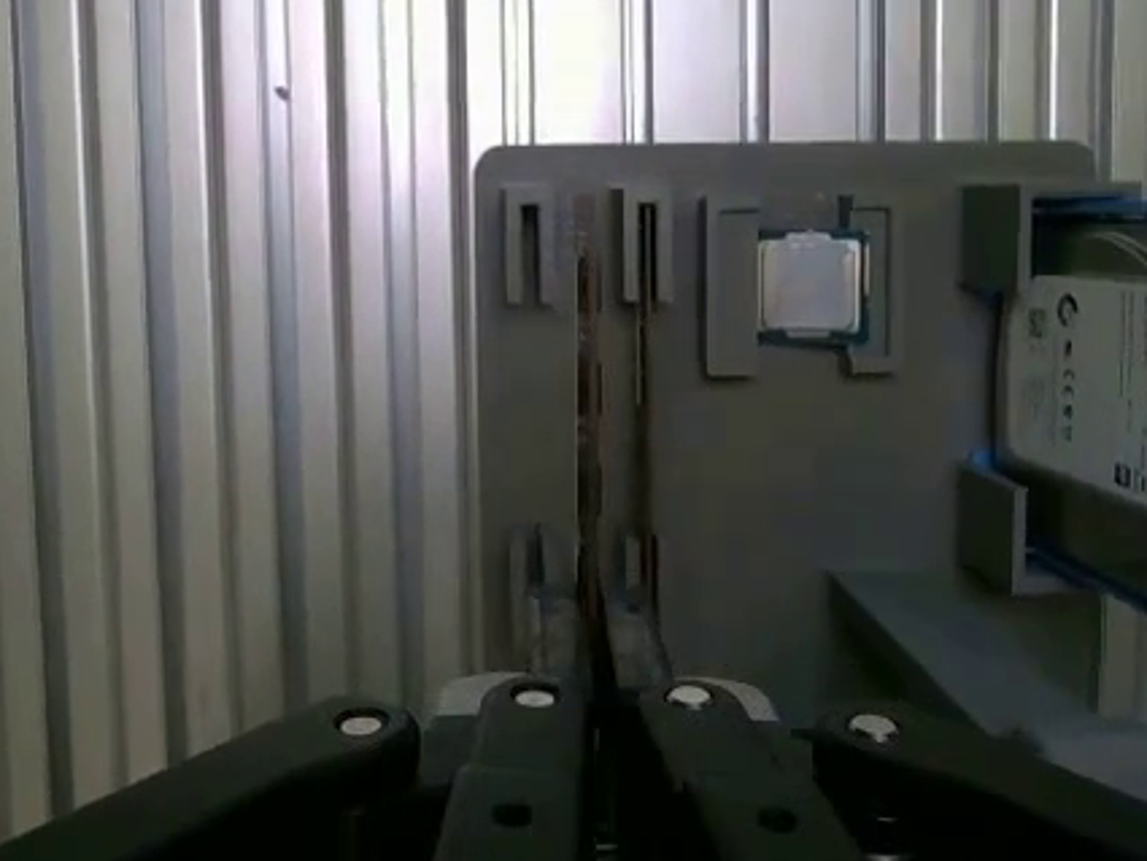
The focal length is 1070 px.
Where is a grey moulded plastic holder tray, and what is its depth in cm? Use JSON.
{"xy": [781, 522], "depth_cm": 35.1}
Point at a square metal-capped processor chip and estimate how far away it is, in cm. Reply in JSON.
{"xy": [813, 284], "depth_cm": 33.8}
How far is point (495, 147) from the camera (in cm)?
34.1
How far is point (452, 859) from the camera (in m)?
0.081
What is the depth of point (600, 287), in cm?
34.0
